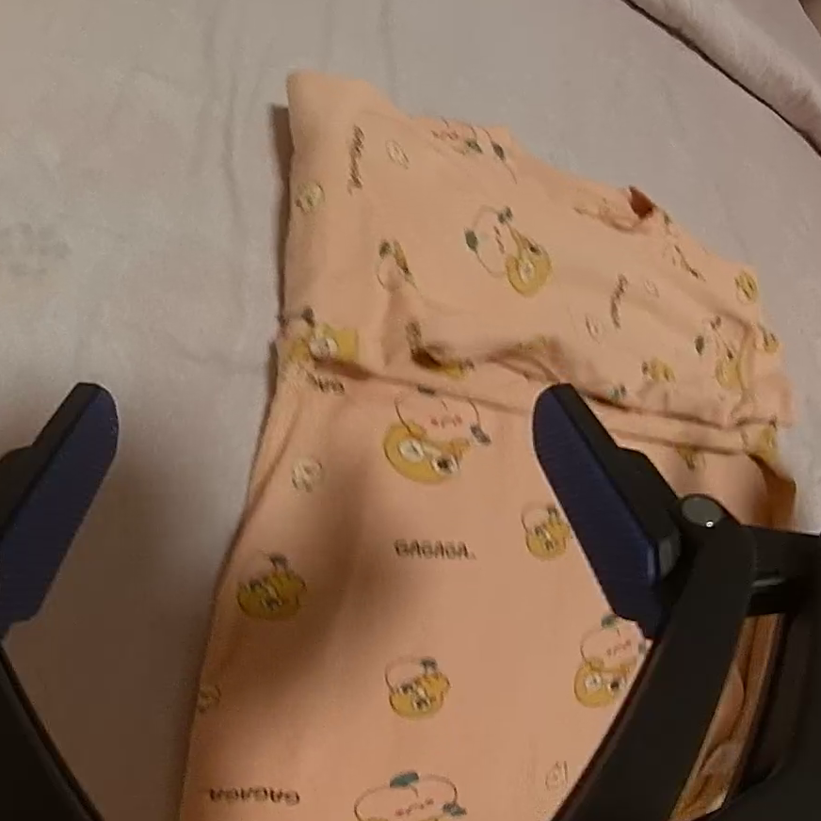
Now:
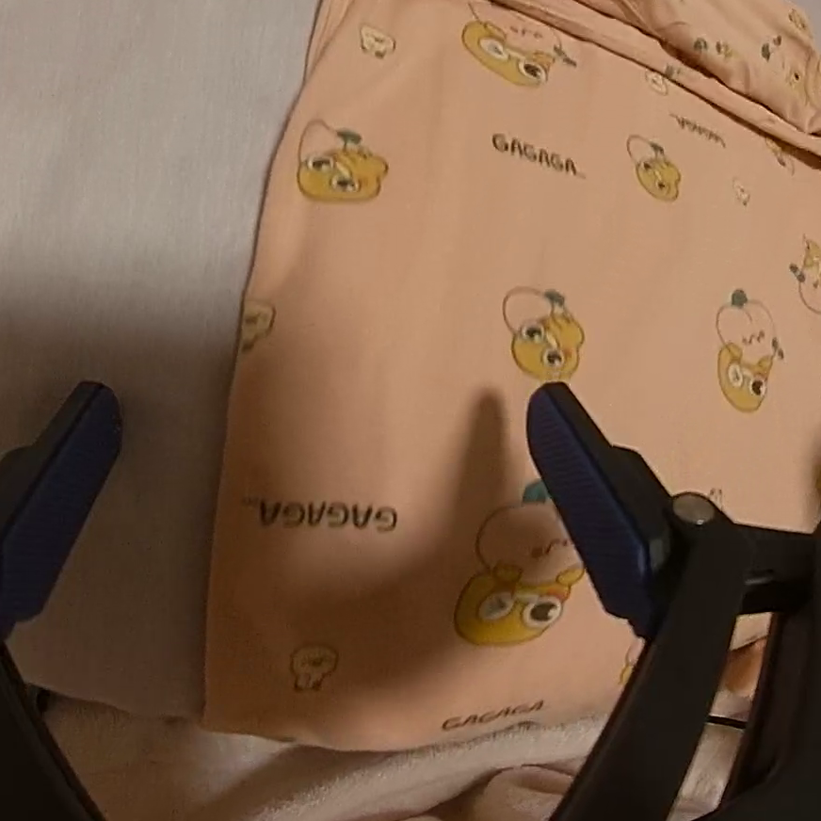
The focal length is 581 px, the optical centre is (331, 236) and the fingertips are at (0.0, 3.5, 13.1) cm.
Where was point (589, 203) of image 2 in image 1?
[476, 580]
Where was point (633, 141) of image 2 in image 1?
[528, 511]
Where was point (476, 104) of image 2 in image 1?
[387, 515]
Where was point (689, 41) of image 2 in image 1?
[608, 393]
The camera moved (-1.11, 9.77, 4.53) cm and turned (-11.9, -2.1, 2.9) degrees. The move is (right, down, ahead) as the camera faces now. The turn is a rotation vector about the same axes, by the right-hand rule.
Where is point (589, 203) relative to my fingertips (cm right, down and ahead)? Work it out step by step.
Match in image 1: (476, 580)
Lens distortion: too large to triangulate
Estimated depth: about 16.5 cm
Right of the camera: about 7.9 cm
Down from the camera: about -1.0 cm
Offset = (right, down, depth) - fingertips = (7.9, -1.0, 16.5) - (0.0, 3.5, 13.1) = (7.9, -4.5, 3.4) cm
Is that point where the fingertips would close? no
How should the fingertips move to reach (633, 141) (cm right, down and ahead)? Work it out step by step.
Match in image 1: (528, 511)
Lens distortion: too large to triangulate
Estimated depth: about 18.4 cm
Right of the camera: about 10.7 cm
Down from the camera: about -3.4 cm
Offset = (right, down, depth) - fingertips = (10.7, -3.4, 18.4) - (0.0, 3.5, 13.1) = (10.7, -6.9, 5.3) cm
Is that point where the fingertips would close? no
